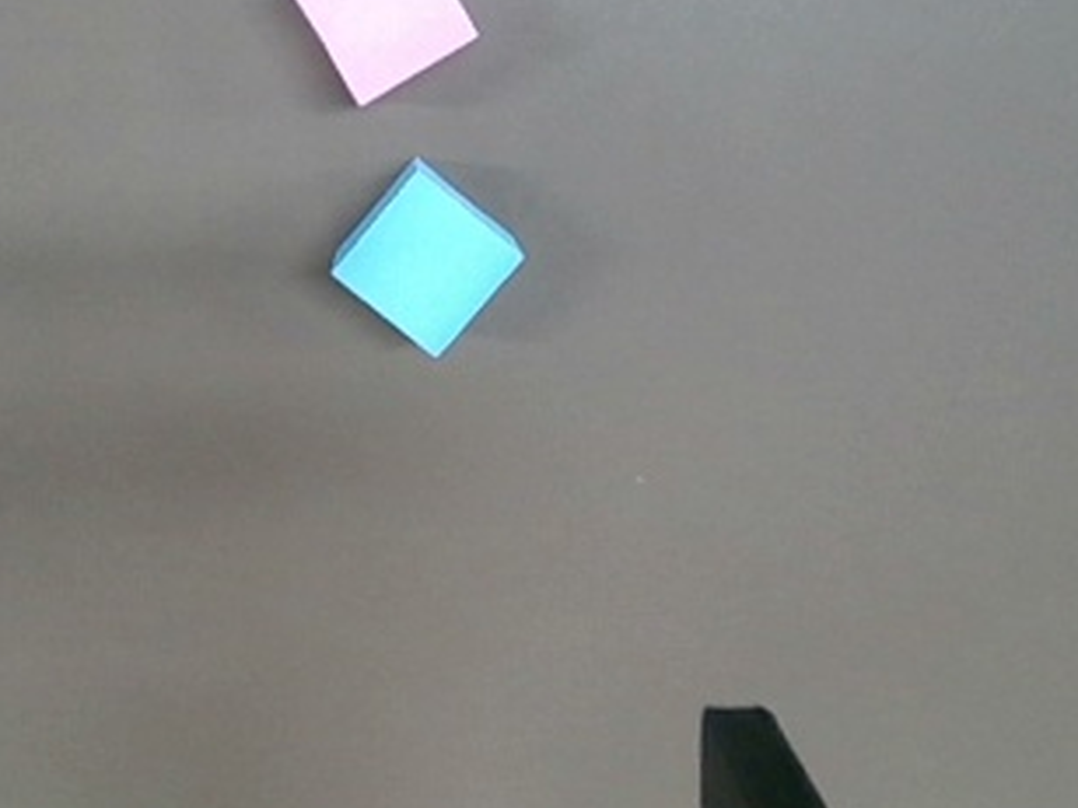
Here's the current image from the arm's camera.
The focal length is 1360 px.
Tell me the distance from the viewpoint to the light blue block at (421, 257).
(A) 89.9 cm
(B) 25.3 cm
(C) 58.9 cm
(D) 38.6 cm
(C) 58.9 cm
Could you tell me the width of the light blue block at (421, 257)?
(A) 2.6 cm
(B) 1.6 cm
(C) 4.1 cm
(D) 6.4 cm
(D) 6.4 cm
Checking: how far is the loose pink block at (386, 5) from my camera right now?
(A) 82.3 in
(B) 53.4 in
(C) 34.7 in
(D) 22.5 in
(D) 22.5 in
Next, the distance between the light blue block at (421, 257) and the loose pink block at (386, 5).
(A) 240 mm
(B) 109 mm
(B) 109 mm
